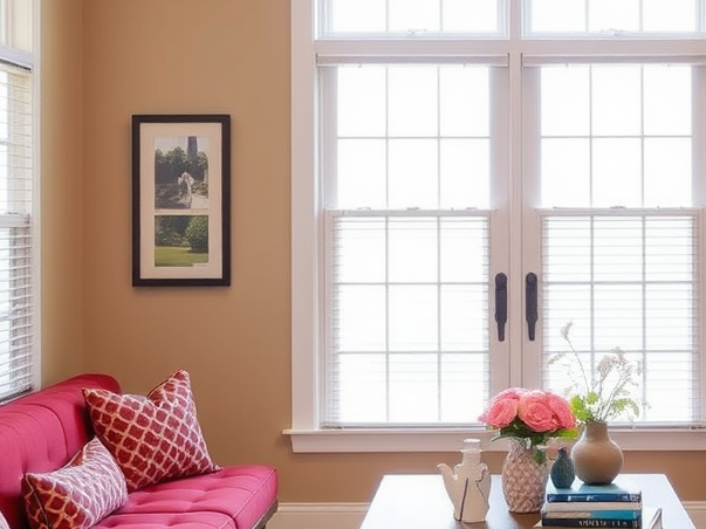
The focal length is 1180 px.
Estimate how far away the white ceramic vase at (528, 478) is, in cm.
358.8
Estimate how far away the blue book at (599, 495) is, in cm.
314.5
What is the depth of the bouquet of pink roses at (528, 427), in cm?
346.7
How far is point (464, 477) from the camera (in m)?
3.527
